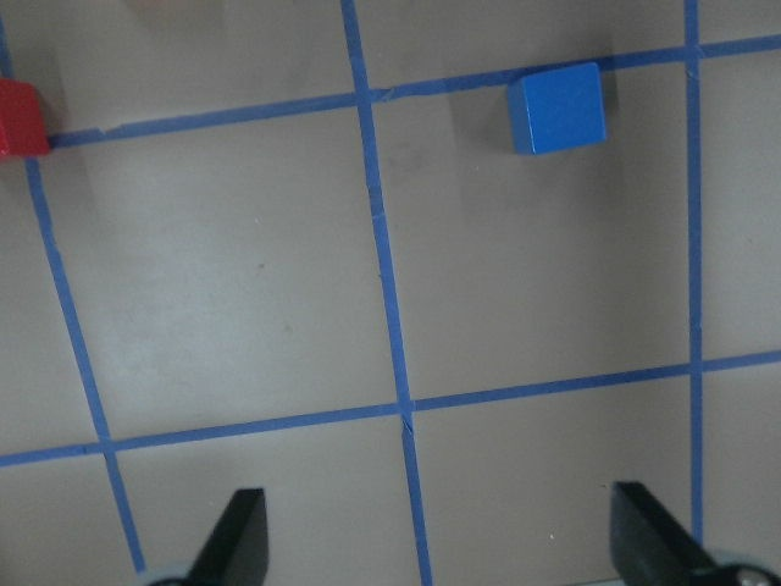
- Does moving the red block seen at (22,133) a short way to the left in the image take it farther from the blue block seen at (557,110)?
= yes
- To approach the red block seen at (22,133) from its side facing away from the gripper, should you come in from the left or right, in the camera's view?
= left
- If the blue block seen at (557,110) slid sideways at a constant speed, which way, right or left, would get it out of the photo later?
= left
